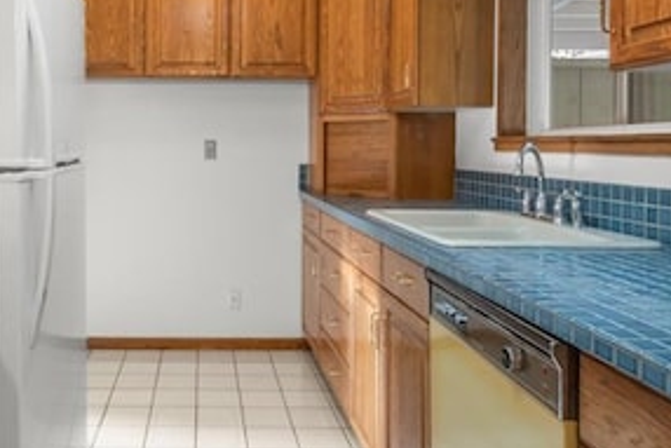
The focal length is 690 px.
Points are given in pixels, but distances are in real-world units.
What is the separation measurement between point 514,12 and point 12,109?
218cm

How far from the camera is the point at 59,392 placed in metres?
1.92

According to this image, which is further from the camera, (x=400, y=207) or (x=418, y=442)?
(x=400, y=207)

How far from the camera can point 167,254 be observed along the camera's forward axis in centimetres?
398

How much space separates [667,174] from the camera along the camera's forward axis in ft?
6.53

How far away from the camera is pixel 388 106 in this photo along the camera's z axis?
333 centimetres

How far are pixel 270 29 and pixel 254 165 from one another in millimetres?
814

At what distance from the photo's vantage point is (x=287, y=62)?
12.1 feet

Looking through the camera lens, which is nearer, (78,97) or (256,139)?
(78,97)

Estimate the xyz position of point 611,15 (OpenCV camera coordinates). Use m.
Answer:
(0.59, -0.47, 1.62)

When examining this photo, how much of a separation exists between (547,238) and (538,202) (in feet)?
0.76

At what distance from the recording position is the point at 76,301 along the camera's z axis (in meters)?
2.12

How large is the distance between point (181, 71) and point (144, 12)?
0.38 m

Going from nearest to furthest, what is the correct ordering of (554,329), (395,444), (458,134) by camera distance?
1. (554,329)
2. (395,444)
3. (458,134)

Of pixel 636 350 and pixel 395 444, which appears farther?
pixel 395 444

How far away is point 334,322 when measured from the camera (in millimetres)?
3207

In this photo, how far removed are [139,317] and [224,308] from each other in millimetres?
499

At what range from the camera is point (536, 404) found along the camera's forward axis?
4.34 feet

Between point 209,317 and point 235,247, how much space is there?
442mm

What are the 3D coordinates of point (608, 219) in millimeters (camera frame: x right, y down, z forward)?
(774, -31, 2225)

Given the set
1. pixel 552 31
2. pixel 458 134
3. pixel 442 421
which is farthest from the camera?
pixel 458 134

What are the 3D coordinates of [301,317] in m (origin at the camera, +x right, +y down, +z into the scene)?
(-0.23, 0.53, 4.16)

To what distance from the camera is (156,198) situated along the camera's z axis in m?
3.94
